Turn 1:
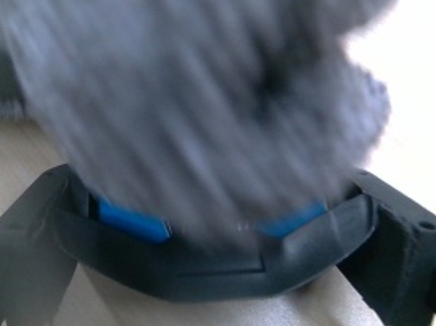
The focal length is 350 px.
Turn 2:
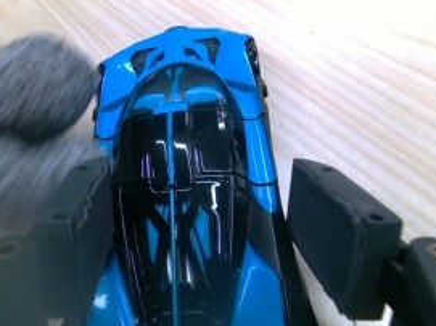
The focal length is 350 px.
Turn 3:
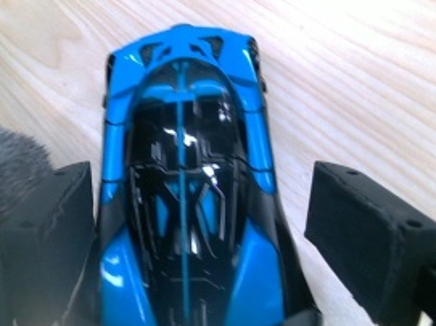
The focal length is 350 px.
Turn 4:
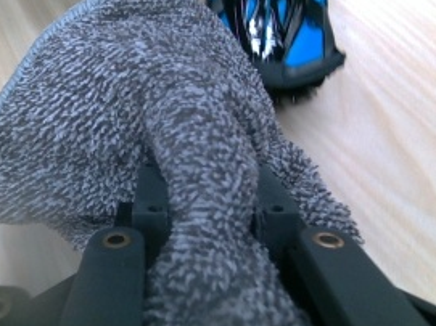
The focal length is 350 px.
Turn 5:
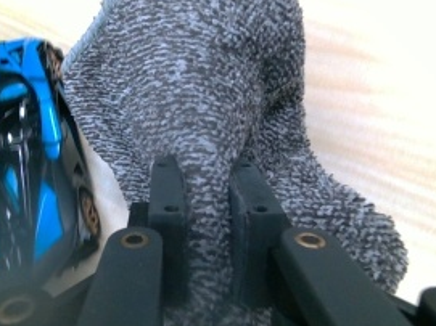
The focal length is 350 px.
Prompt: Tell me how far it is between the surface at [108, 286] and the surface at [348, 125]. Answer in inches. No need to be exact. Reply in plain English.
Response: roughly 6 inches

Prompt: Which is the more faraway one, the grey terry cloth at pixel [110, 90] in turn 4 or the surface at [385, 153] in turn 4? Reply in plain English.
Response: The surface at [385, 153] in turn 4 is further.

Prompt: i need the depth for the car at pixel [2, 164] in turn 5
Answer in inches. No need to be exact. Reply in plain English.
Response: I'd estimate 5 inches.

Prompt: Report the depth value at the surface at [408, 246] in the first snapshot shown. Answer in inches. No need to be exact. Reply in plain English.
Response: Close to 3 inches.

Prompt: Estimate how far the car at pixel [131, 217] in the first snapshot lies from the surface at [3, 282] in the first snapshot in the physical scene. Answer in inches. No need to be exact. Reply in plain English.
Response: I get 1 inch.

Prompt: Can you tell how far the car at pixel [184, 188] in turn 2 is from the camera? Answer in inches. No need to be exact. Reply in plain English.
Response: Depth: 4 inches.

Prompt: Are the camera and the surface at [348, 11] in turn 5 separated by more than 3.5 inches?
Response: yes

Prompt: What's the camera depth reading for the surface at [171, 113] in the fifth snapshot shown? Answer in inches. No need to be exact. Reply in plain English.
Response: 3 inches or so.

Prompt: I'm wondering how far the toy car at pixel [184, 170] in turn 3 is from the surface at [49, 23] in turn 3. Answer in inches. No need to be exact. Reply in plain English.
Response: It's about 6 inches.

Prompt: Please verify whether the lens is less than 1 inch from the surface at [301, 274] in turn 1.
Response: no

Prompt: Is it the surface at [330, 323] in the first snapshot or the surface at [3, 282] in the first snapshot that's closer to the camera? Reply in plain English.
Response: That would be the surface at [3, 282] in the first snapshot.

